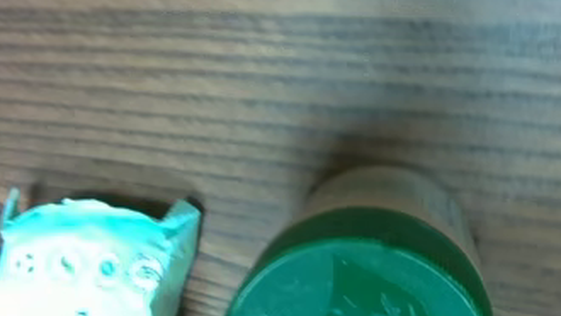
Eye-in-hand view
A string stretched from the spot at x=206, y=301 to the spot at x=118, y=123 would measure 78 mm.
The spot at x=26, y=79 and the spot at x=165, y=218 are 80 mm apart.
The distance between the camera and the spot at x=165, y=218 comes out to 205 mm.
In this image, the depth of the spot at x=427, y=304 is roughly 117 mm.
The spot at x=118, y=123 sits 220 mm from the camera.
